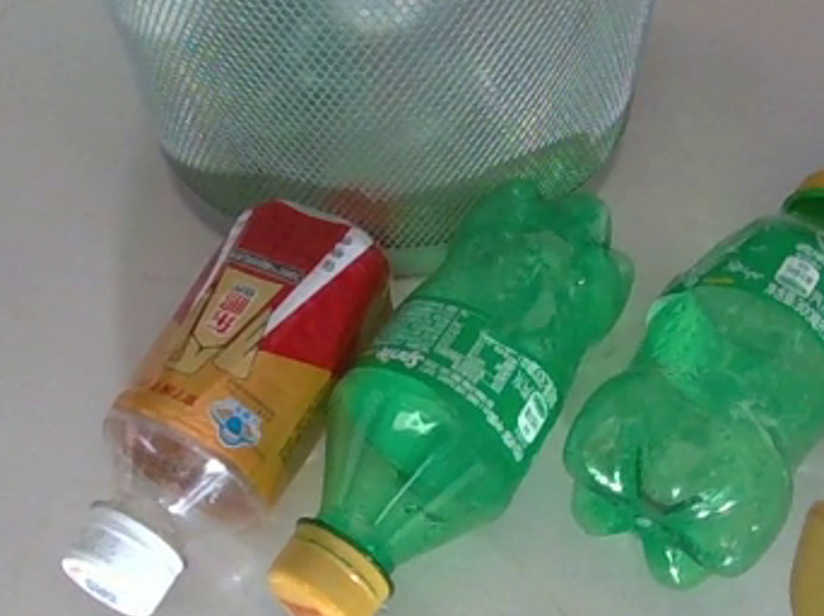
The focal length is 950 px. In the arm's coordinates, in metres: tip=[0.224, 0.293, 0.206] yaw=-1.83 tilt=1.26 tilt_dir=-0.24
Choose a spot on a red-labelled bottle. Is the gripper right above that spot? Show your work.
Red-labelled bottle: at (242, 364)
Where the gripper would land: below the picture
Gap right in the picture ≈ -0.047 m
Gap up in the picture ≈ 0.122 m
Picture right, in the arm's axes = (cos(yaw), sin(yaw)) = (cos(-1.83), sin(-1.83)) = (-0.256, -0.967)
Picture up, in the arm's axes = (-sin(yaw), cos(yaw)) = (0.967, -0.256)
Move = gap right * picture right + gap up * picture up = -0.047 * (-0.256, -0.967) + 0.122 * (0.967, -0.256) = (0.130, 0.014) m
New position = tip + move = (0.224, 0.293) + (0.130, 0.014) = (0.354, 0.307) m
Distance to move = sqrt(0.130^2 + 0.014^2) = 0.131 m
Lined up (within 0.02 m)? 0.131 >= 0.02, so no
